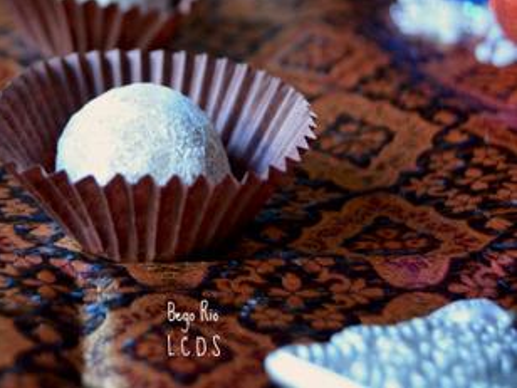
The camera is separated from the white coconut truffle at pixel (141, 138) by 274 mm.
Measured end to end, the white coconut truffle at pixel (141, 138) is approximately 25 mm.
